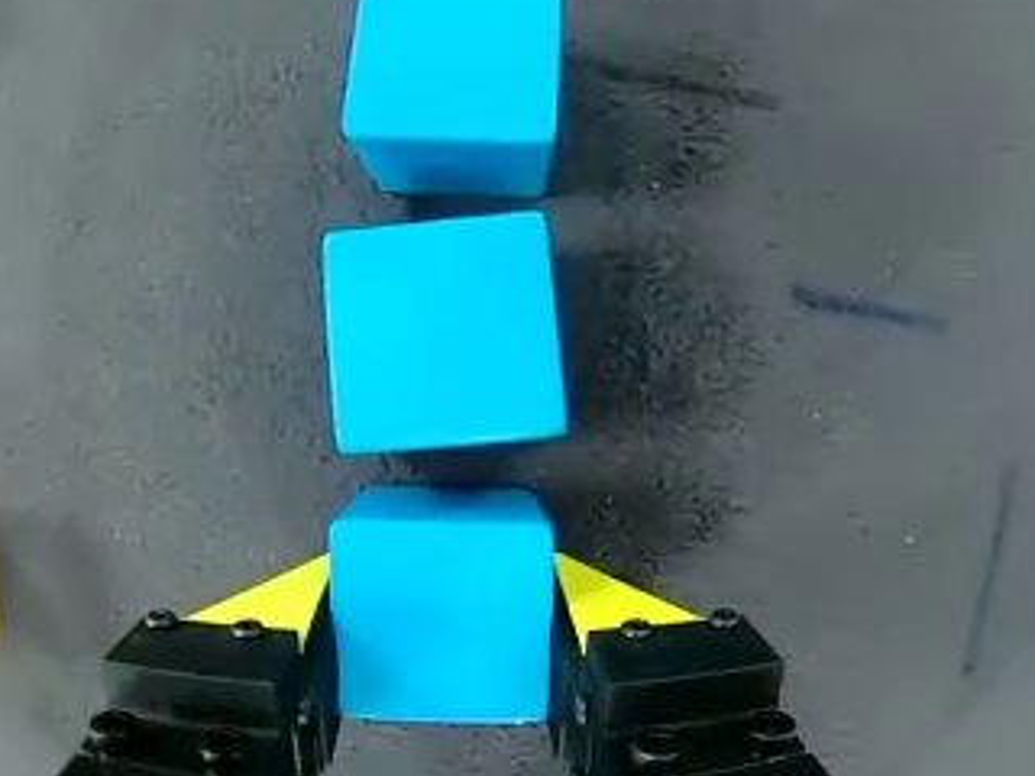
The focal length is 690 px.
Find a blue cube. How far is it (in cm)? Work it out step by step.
Location: (457, 40)
Endpoints: (351, 73), (558, 80)
Apparent size = sqrt((558 - 351)^2 + (80 - 73)^2) = 207 px
Real size ≈ 2.9 cm
Depth = focal length * real size / apparent size = 690 * 2.9 / 207 = 9.7 cm
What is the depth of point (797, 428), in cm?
11.0
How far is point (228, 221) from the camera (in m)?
0.122
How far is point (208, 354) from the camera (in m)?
0.119
